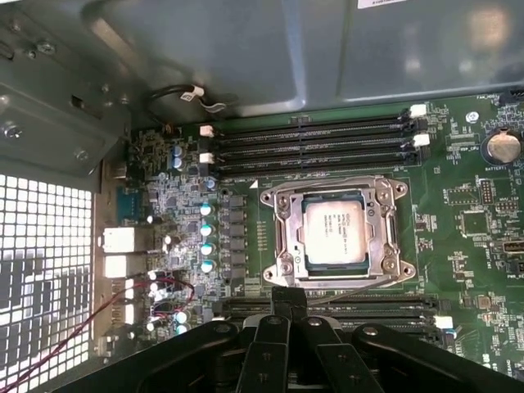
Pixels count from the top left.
cpu (x, y): (x=336, y=232)
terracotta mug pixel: no terracotta mug in this image
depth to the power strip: no power strip in this image
